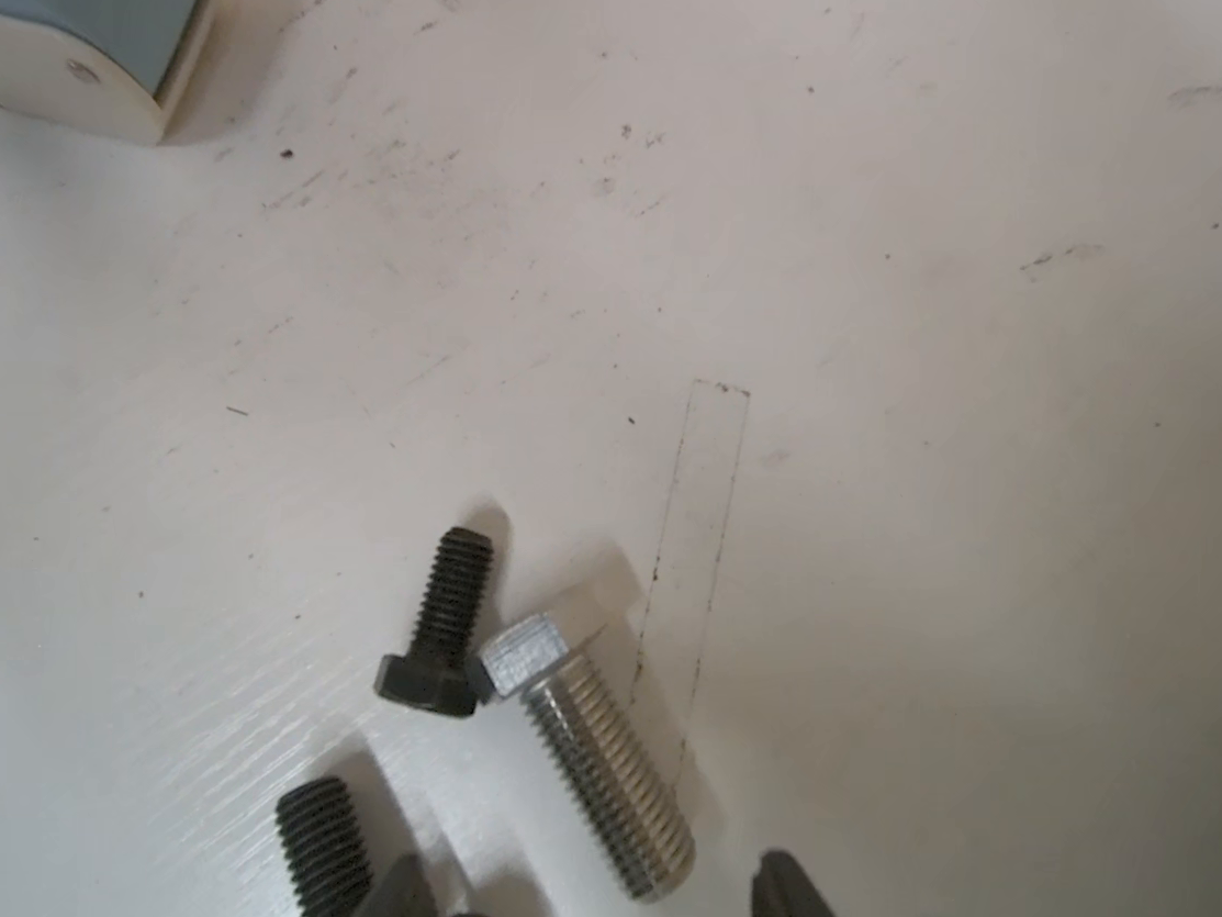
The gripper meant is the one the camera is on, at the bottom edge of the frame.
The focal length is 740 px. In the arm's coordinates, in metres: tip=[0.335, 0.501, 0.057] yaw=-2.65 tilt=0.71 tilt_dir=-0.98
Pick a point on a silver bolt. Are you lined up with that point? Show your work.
Silver bolt: at (592, 747)
Going straight down, the gripper lands at: (605, 836)
Error right in the picture: about -0.001 m
Error up in the picture: about 0.014 m
Picture right, in the arm's axes = (cos(yaw), sin(yaw)) = (cos(-2.65), sin(-2.65)) = (-0.882, -0.472)
Picture up, in the arm's axes = (-sin(yaw), cos(yaw)) = (0.472, -0.882)
Move = error right * picture right + error up * picture up = -0.001 * (-0.882, -0.472) + 0.014 * (0.472, -0.882) = (0.007, -0.012) m
Target = tip + move = (0.335, 0.501) + (0.007, -0.012) = (0.342, 0.489) m
Length of the move = sqrt(0.007^2 + (-0.012)^2) = 0.014 m
Lined up (within 0.02 m)? 0.014 < 0.02, so yes
